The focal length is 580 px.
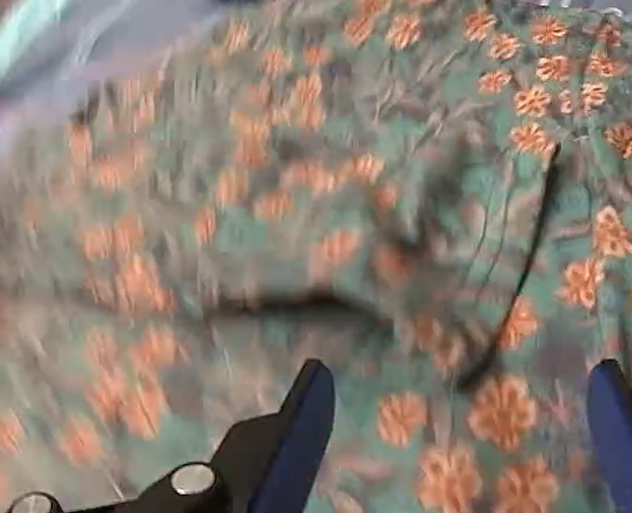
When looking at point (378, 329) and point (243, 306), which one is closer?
point (378, 329)

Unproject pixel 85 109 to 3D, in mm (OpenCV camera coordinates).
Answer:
(-183, -108, 409)

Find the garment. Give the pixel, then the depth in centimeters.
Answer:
[549,211], 18.4 centimeters

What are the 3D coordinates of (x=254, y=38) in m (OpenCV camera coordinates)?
(-0.045, -0.139, 0.354)

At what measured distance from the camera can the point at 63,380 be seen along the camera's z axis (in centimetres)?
22.4

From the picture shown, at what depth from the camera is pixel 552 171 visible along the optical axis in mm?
197

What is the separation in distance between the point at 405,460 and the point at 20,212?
312 mm

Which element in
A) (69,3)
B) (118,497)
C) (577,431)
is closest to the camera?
(577,431)

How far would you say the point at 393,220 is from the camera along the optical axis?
0.707ft

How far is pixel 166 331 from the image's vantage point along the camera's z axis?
0.730 ft

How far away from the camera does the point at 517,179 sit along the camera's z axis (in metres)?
0.202

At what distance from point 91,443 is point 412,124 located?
0.193m

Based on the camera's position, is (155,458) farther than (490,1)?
No

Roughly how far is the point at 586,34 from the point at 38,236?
315 millimetres

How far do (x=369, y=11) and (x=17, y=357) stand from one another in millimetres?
260

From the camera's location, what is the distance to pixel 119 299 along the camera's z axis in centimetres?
24.7

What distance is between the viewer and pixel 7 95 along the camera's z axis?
0.669 m

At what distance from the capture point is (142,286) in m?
0.246
